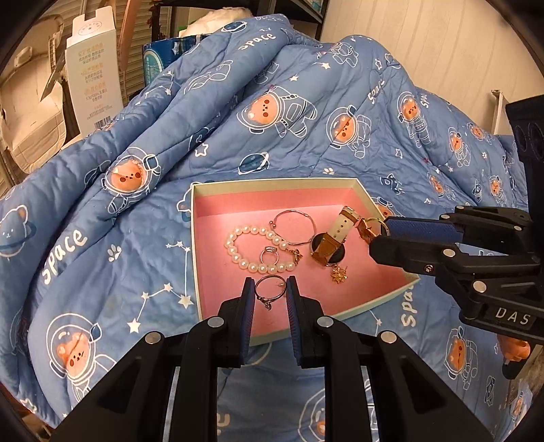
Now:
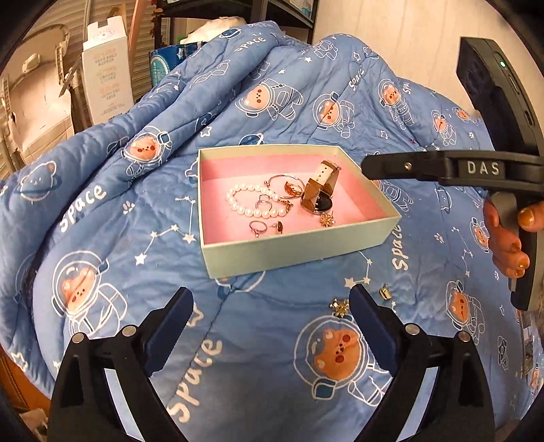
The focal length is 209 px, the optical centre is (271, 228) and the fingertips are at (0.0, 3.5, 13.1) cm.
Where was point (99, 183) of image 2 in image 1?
[78, 227]
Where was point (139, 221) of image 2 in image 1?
[128, 275]
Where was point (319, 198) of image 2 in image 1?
[334, 253]
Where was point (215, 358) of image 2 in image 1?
[224, 428]
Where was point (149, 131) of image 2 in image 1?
[134, 153]
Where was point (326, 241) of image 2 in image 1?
[339, 311]
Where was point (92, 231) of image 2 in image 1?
[77, 288]
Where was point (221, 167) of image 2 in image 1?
[219, 203]
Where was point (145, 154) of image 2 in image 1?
[129, 184]
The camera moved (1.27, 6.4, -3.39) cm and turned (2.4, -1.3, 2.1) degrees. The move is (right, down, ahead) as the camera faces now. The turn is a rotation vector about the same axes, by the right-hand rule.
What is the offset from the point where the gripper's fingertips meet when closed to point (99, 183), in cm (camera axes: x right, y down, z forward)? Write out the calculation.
Same point in image 1: (78, 227)
Lens distortion: too large to triangulate
Depth by eye ≈ 18.0 cm
Right of the camera ≈ -20.4 cm
Down from the camera ≈ -5.4 cm
Offset = (right, down, depth) − fingertips = (-20.4, -5.4, 18.0) − (0.0, 3.5, 13.1) = (-20.4, -8.9, 4.9) cm
Between the fingers? no
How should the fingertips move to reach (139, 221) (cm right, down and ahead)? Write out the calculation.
Same point in image 1: (128, 275)
Lens distortion: too large to triangulate
Depth by eye ≈ 19.5 cm
Right of the camera ≈ -14.4 cm
Down from the camera ≈ -0.8 cm
Offset = (right, down, depth) − fingertips = (-14.4, -0.8, 19.5) − (0.0, 3.5, 13.1) = (-14.4, -4.3, 6.4) cm
Between the fingers? no
